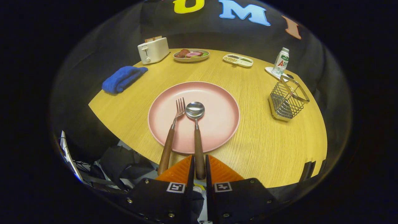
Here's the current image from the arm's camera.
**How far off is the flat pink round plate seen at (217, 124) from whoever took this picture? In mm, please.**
215 mm.

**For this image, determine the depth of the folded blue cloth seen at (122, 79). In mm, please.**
306 mm.

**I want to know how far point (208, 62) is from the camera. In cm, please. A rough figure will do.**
45 cm.

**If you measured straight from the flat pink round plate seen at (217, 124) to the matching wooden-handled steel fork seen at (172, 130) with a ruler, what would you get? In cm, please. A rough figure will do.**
10 cm.

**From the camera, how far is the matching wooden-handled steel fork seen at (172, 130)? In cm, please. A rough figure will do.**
18 cm.

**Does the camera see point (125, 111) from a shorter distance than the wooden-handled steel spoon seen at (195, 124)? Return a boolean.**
False

